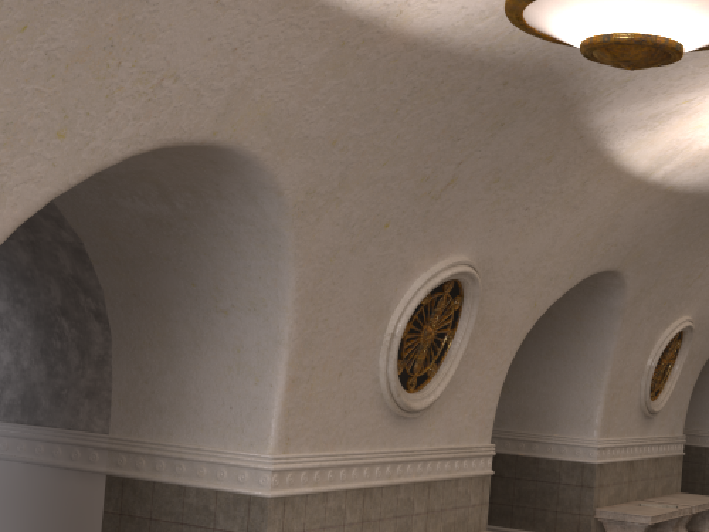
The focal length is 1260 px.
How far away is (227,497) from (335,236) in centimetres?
177

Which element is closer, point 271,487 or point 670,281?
point 271,487

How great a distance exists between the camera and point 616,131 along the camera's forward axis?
8.88 m

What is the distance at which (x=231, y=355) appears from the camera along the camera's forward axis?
7.85m

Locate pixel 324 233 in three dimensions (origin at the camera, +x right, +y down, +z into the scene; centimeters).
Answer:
(-18, -19, 743)

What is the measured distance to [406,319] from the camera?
8.58 metres

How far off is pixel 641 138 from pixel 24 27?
17.8ft

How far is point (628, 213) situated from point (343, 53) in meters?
4.92

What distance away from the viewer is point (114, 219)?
25.4 feet

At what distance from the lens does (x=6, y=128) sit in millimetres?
5221

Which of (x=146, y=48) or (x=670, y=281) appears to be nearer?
(x=146, y=48)

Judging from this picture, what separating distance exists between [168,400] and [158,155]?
1.99m

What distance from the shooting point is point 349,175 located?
7255 mm

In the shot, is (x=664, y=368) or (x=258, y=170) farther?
(x=664, y=368)

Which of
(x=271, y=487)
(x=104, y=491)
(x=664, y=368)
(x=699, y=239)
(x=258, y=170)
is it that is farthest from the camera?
(x=664, y=368)

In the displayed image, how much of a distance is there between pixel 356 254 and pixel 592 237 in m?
3.31

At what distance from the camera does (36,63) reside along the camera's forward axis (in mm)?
5124

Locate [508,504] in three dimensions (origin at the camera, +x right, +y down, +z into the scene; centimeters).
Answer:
(164, 254, 1324)

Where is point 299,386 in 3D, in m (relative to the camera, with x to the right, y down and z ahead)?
(-0.34, 0.75, 7.83)

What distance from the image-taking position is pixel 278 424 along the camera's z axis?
7.71m

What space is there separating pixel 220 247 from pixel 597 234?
412cm

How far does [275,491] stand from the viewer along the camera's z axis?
7682mm

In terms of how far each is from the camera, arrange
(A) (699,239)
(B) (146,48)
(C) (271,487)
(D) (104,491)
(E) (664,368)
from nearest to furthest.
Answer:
(B) (146,48), (C) (271,487), (D) (104,491), (A) (699,239), (E) (664,368)
